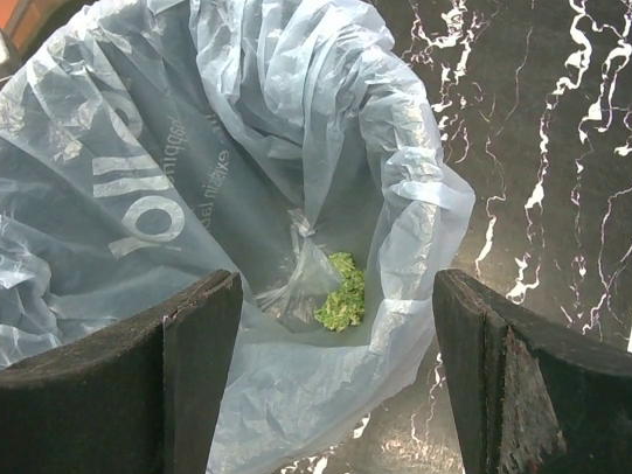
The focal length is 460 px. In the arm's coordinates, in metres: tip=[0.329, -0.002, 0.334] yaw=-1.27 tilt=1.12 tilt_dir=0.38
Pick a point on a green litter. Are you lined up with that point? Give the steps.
Green litter: at (341, 311)
Where the gripper would land if it went straight down: (380, 309)
Offset right in the image ≈ -0.036 m
Offset up in the image ≈ -0.002 m
Image right, in the arm's axes = (cos(yaw), sin(yaw)) = (cos(-1.27), sin(-1.27)) = (0.296, -0.955)
Image up, in the arm's axes = (-sin(yaw), cos(yaw)) = (0.955, 0.296)
Move = offset right × image right + offset up × image up = -0.036 × (0.296, -0.955) + (-0.002) × (0.955, 0.296) = (-0.013, 0.034) m
Goal = tip + move = (0.329, -0.002) + (-0.013, 0.034) = (0.316, 0.032) m
Length of the move = √((-0.013)² + 0.034²) = 0.036 m
Lined up (within 0.02 m)? 0.036 ≥ 0.02, so no
